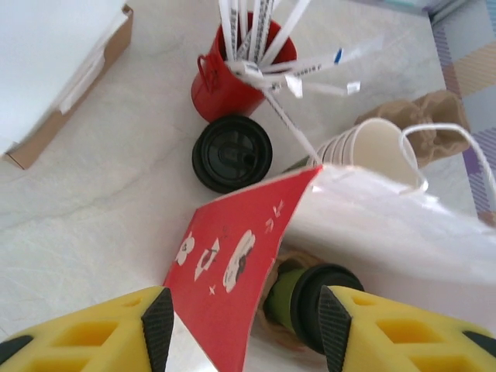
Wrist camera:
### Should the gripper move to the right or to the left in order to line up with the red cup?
Left

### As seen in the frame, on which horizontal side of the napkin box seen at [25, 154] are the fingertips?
Right

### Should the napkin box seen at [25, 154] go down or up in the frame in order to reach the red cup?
Up

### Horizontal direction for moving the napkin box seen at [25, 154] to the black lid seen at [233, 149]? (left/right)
Right

